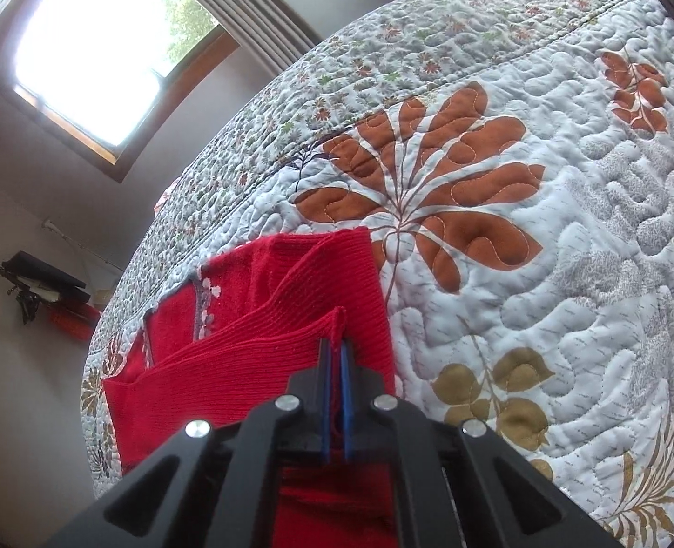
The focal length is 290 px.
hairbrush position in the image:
no hairbrush in view
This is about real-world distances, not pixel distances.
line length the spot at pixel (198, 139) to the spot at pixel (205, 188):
177cm
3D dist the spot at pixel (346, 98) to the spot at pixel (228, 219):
16cm
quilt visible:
yes
